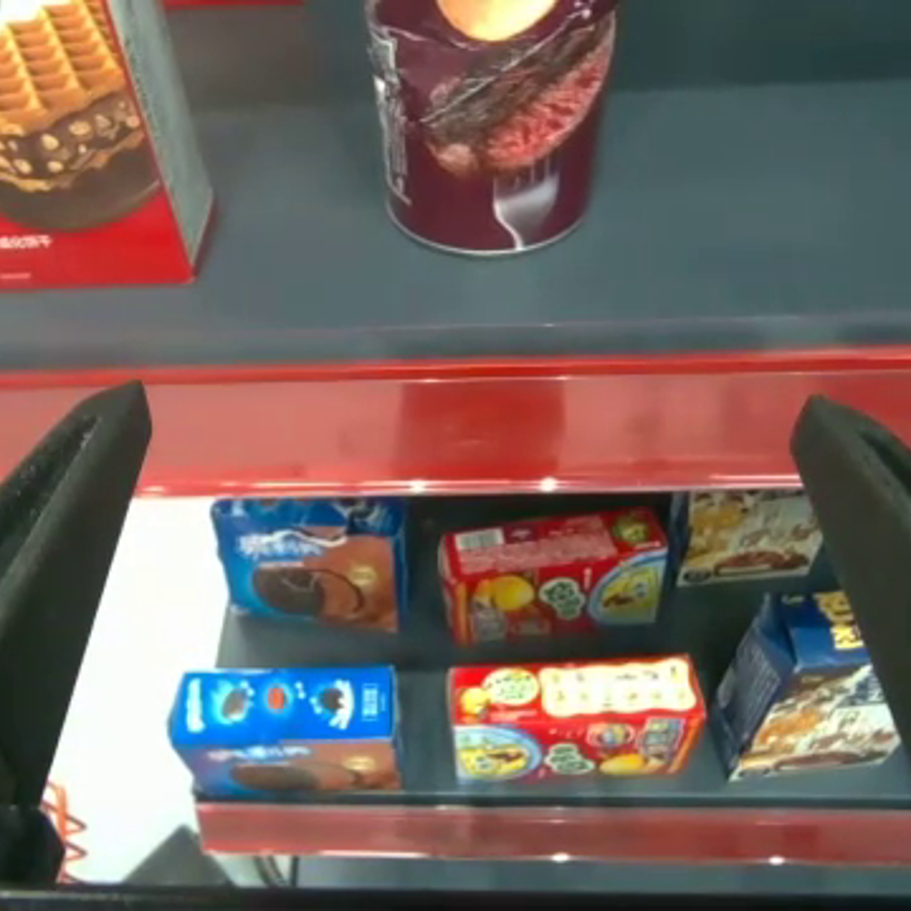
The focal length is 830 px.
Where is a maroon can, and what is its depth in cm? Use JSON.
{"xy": [492, 67], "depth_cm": 21.0}
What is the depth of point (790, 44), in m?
0.33
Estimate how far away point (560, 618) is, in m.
0.59
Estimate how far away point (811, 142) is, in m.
0.28
